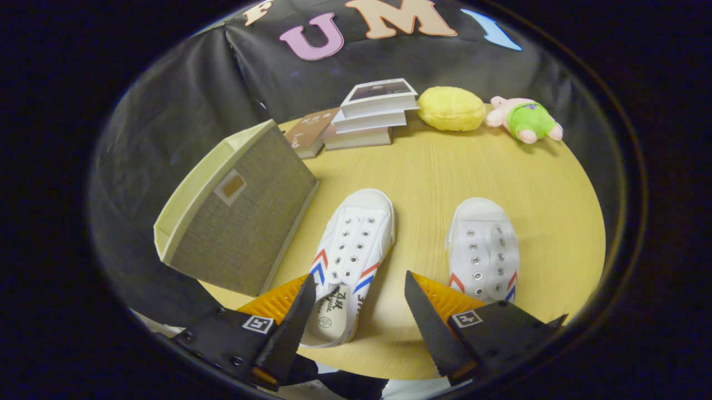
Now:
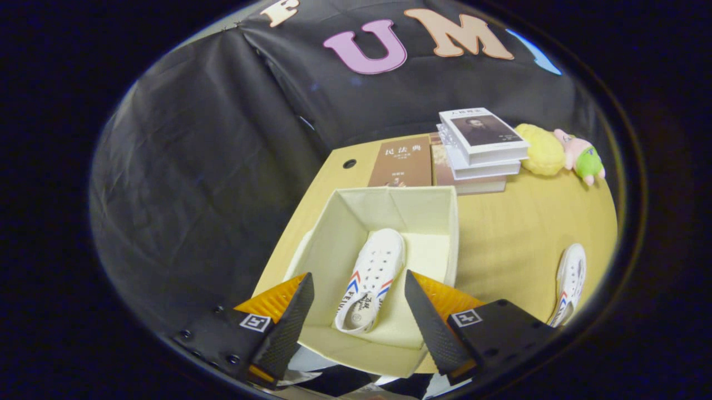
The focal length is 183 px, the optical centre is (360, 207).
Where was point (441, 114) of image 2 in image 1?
[356, 86]
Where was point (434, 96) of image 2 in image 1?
[370, 75]
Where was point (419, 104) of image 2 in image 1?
[353, 83]
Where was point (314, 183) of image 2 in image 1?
hidden
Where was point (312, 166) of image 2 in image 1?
hidden
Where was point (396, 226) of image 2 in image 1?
hidden
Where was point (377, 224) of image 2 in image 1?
hidden
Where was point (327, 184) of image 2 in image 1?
hidden
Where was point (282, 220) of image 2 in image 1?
hidden
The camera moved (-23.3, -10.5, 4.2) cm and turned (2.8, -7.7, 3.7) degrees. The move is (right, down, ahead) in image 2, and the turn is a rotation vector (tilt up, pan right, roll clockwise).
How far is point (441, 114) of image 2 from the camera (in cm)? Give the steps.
Same point in image 1: (356, 86)
Lens distortion: too large to triangulate
Depth by eye ~ 47.1 cm
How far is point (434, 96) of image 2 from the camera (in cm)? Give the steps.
Same point in image 1: (370, 75)
Lens distortion: too large to triangulate
Depth by eye ~ 56.7 cm
